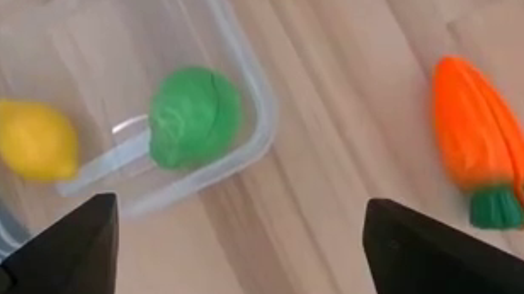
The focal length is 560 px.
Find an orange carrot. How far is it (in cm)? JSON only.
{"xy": [484, 143], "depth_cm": 27.1}
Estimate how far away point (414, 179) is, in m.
0.31
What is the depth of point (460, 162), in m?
0.28
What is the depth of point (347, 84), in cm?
31.6
